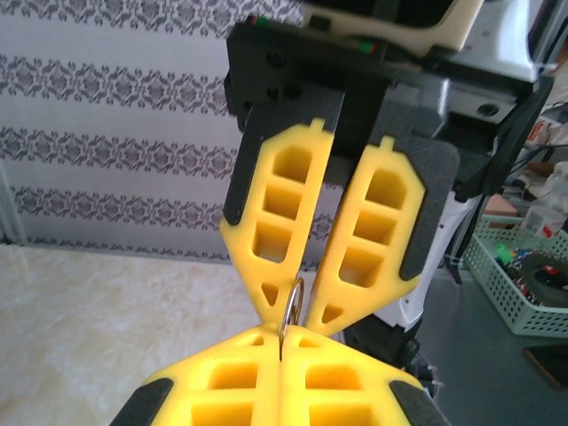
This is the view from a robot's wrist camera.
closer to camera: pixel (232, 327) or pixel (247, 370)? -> pixel (247, 370)
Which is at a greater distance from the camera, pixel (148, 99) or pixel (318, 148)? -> pixel (148, 99)
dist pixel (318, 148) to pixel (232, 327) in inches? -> 22.3in
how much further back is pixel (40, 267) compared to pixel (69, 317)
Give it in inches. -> 3.8in
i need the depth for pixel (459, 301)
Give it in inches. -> 28.6in
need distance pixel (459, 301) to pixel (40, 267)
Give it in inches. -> 34.0in
